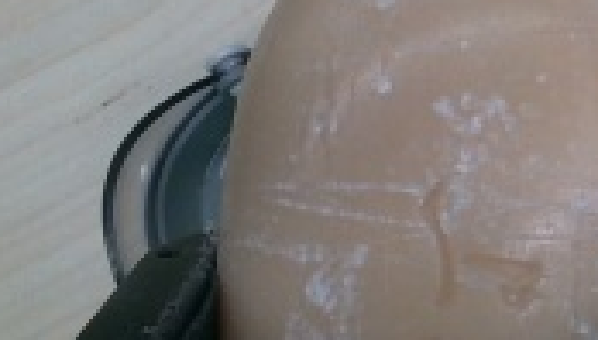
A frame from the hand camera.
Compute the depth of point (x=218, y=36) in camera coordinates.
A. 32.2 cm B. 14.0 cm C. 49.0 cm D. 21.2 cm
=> D
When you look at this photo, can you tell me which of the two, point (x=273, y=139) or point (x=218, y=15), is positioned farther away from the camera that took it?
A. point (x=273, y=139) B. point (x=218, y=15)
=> B
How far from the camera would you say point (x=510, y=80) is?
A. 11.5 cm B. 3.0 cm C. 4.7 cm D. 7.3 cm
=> D
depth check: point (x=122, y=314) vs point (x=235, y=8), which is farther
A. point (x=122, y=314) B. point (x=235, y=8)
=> B
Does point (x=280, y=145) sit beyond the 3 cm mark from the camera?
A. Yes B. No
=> A
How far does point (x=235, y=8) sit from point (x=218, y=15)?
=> 0.5 cm
